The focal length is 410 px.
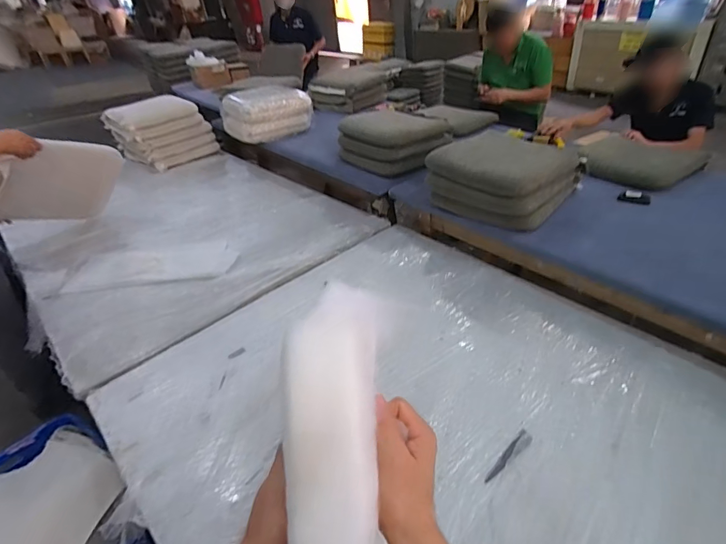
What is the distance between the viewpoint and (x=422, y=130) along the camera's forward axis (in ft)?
5.761

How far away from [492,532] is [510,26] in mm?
2505

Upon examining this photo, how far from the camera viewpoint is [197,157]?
8.727 ft

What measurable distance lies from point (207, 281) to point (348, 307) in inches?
22.70

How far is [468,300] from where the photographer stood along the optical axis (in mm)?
1303

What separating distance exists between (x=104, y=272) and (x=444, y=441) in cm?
140.0

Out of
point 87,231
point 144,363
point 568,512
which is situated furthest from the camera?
point 87,231

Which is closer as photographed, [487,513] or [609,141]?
[487,513]

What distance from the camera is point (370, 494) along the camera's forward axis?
0.345 meters

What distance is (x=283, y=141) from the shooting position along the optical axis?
7.947 feet

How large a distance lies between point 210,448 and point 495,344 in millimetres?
780

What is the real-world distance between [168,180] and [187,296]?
124.4 cm

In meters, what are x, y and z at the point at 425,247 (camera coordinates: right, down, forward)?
(0.248, -0.094, 1.592)

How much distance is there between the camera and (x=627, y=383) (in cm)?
96.3

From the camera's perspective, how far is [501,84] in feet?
8.234

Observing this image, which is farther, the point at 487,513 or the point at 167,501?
the point at 167,501

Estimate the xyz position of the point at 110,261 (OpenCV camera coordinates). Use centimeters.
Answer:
(-95.6, -3.8, 168.1)

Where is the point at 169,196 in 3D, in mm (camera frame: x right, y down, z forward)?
(-1018, -405, 2314)

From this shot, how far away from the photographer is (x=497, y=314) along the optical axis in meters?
1.242

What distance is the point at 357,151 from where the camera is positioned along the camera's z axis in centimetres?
195.2

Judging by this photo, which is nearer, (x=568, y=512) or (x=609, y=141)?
(x=568, y=512)

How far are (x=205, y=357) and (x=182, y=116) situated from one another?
1.901 meters

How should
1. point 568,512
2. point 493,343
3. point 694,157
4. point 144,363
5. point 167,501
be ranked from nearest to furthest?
point 568,512 → point 167,501 → point 493,343 → point 144,363 → point 694,157
